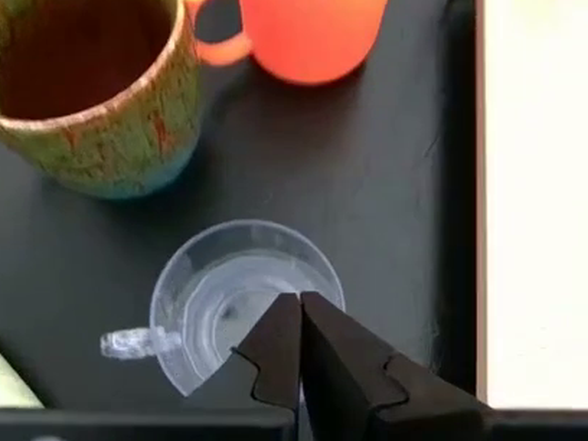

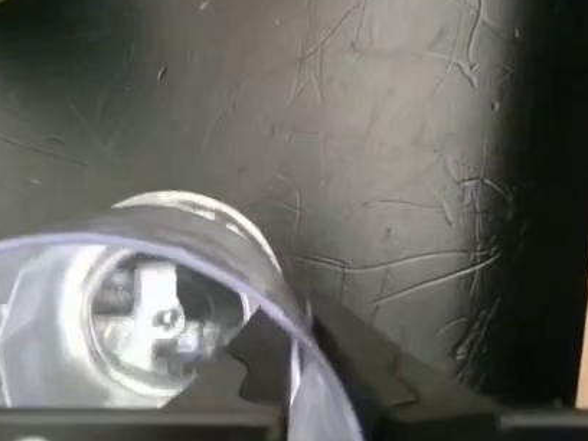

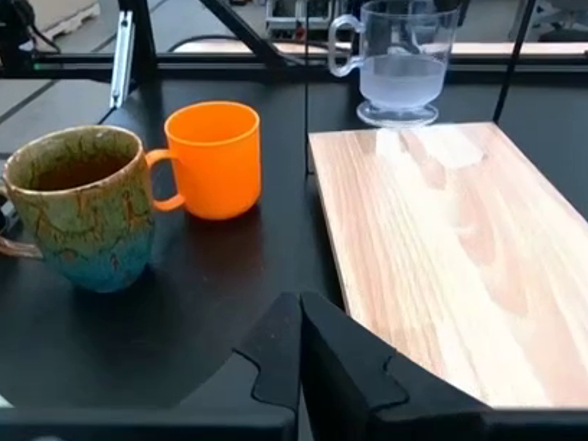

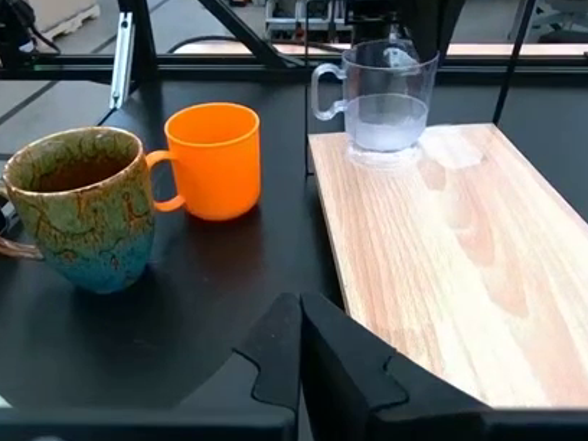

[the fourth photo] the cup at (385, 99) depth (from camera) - 37.5 centimetres
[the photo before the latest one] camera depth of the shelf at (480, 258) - 34.8 centimetres
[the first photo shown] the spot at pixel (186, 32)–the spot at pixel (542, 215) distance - 18.1 centimetres
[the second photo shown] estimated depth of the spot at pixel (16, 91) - 14.1 centimetres
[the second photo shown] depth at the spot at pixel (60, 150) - 14.0 centimetres
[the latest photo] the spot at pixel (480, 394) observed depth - 26.3 centimetres
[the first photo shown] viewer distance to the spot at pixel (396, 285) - 25.6 centimetres
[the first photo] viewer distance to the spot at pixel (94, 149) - 17.7 centimetres
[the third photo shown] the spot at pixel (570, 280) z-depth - 33.0 centimetres
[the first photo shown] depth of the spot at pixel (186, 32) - 17.9 centimetres
